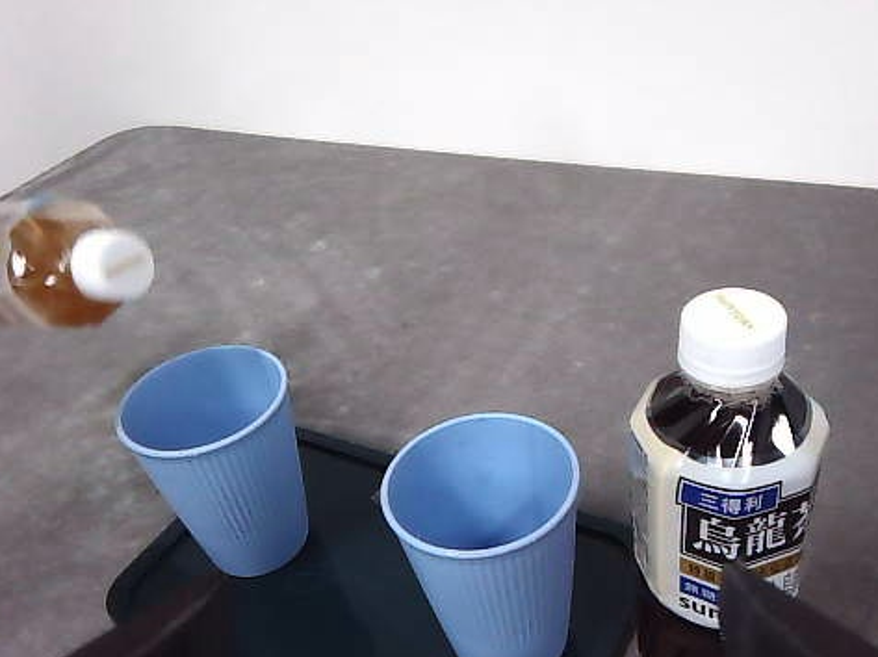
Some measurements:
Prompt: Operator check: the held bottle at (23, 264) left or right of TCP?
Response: left

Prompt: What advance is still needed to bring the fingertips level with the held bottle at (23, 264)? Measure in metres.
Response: 0.168

